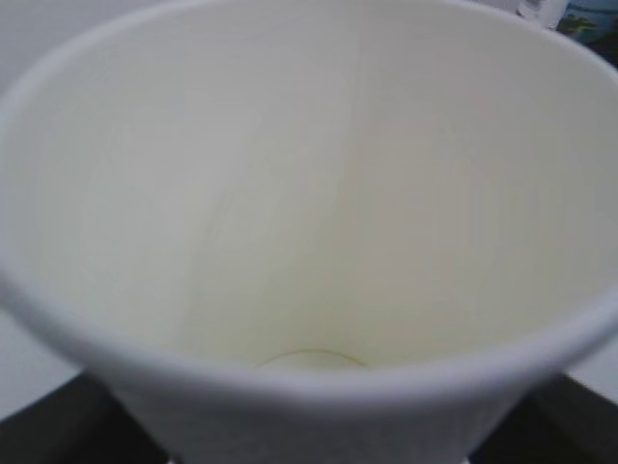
Q1. Which object has the greater depth, the point at (x=607, y=357) or the point at (x=22, y=23)?
A1. The point at (x=22, y=23) is further away.

Q2. the point at (x=587, y=368) vs the point at (x=2, y=35), which is further away
A2. The point at (x=2, y=35).

Q3. What is the true 3D distance from the point at (x=22, y=23) to the point at (x=28, y=21)? Answer in centimetres.
A3. That's roughly 0.5 cm.

Q4. In this picture, how far from the camera is the point at (x=6, y=35)? Answer in centimetres.
A4. Depth: 41.9 cm.

